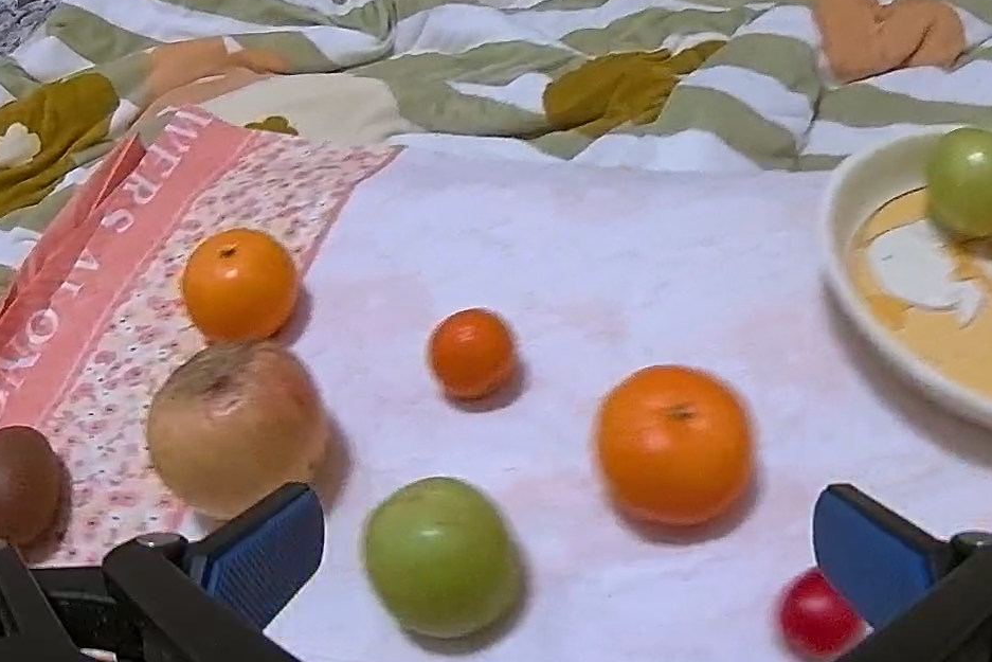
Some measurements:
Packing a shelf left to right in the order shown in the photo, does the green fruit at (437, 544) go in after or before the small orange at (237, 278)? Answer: After
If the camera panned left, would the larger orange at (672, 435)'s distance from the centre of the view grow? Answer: Yes
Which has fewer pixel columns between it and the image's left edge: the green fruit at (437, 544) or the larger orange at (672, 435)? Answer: The green fruit
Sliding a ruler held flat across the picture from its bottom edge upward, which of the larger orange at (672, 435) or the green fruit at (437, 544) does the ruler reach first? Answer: The green fruit
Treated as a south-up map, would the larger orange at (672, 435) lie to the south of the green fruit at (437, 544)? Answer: Yes
